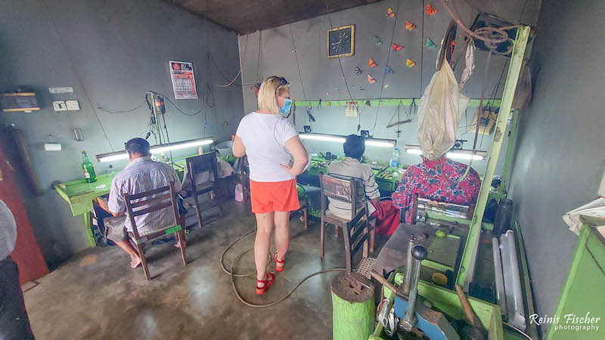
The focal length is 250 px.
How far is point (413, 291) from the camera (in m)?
1.04
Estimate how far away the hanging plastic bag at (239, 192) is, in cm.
462.5
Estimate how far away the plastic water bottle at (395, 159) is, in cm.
398.6
